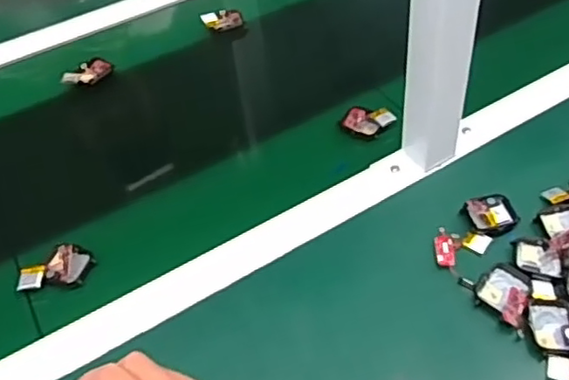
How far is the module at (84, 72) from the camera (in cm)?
75.1
